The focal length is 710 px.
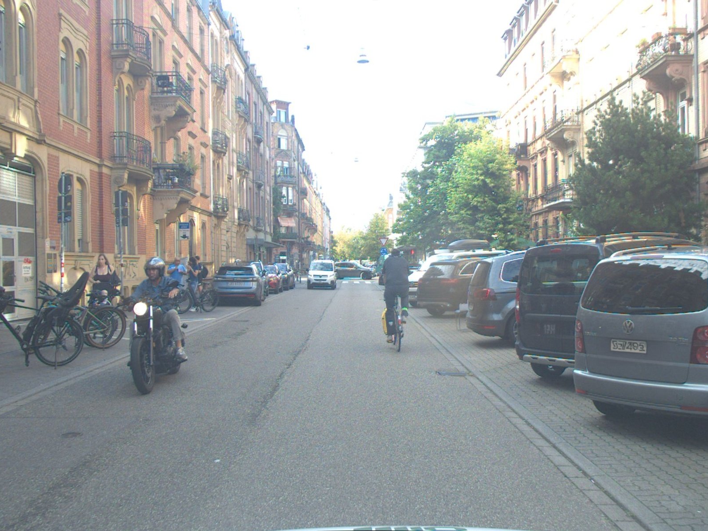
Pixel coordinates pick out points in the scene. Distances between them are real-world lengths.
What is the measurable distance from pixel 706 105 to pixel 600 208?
208 inches

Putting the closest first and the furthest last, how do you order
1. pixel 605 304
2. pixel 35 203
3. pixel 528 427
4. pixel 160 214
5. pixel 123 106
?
pixel 605 304 → pixel 528 427 → pixel 35 203 → pixel 123 106 → pixel 160 214

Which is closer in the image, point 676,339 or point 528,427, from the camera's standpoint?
point 676,339

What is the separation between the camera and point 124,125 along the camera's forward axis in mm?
24754

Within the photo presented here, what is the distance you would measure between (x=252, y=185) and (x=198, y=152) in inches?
742

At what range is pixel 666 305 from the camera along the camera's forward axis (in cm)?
588

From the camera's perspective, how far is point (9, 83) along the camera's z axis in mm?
16739

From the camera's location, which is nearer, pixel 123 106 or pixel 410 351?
pixel 410 351

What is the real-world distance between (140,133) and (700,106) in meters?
20.0

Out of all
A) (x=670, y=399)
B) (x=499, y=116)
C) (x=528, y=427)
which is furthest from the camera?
(x=499, y=116)

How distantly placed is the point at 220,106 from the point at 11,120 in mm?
26959

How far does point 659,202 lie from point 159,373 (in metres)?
19.1

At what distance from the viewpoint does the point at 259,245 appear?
56.7 m

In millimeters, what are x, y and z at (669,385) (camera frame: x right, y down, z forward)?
(2665, 965, 5969)

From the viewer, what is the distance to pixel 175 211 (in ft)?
99.1

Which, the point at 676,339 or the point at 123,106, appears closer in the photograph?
the point at 676,339

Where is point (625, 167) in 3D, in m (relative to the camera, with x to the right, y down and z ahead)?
(8.60, -2.96, 22.46)

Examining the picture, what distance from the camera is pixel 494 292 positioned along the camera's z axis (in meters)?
13.0

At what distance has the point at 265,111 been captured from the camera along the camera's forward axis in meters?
63.9

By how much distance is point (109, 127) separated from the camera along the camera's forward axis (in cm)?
2306

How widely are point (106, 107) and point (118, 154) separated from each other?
1.88 metres

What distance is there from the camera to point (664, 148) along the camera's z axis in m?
23.2

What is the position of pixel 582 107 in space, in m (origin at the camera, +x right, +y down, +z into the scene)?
(11.96, -7.88, 36.97)
